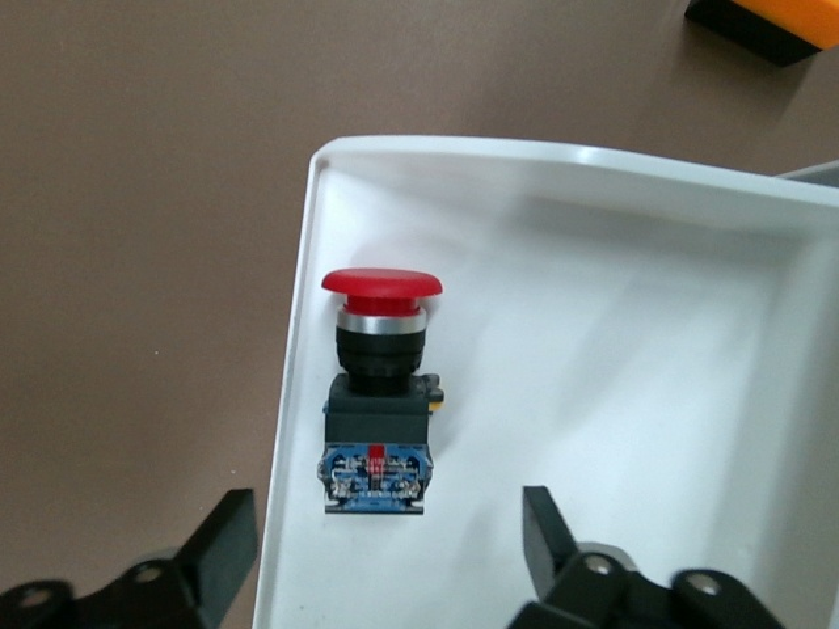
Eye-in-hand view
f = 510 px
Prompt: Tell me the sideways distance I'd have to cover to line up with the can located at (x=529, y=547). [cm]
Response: I can't tell, because I don't see any can.

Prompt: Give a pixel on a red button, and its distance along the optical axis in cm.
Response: (x=378, y=393), 16.5 cm

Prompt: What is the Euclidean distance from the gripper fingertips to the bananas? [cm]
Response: I can't find the bananas in this picture.

